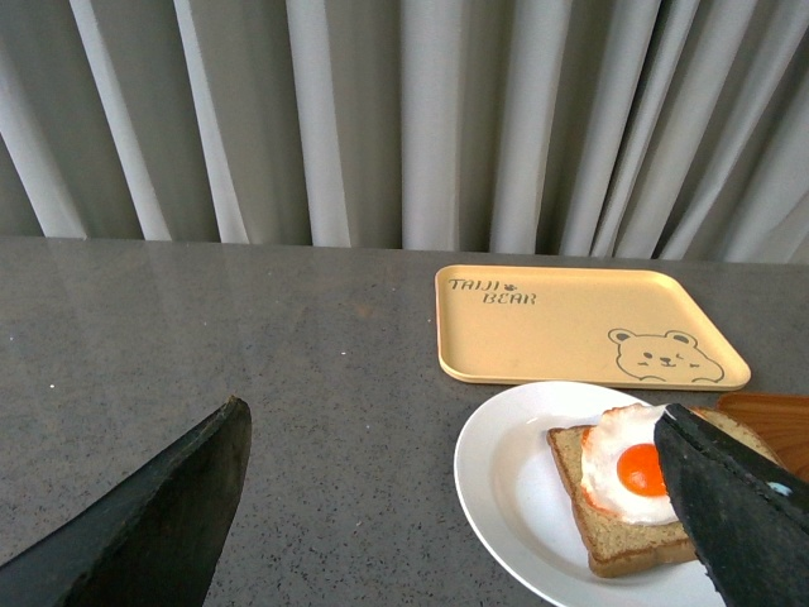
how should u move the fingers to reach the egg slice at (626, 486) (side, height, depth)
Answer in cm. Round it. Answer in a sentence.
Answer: Getting the fingertips onto the egg slice at (626, 486) requires moving 13 cm right, 19 cm down and 15 cm forward.
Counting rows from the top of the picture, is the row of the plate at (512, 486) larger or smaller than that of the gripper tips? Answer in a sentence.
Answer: The row number is larger for the plate at (512, 486).
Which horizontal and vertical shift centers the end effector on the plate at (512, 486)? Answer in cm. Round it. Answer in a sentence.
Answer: The sideways and vertical offset from the gripper's axis to the plate at (512, 486) is 7 cm right and 24 cm down.
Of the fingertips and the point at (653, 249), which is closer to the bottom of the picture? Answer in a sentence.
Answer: The fingertips are closer to the bottom edge than the point at (653, 249).
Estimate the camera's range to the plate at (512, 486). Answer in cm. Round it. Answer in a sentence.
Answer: The z-distance from the camera to the plate at (512, 486) is 38 cm.
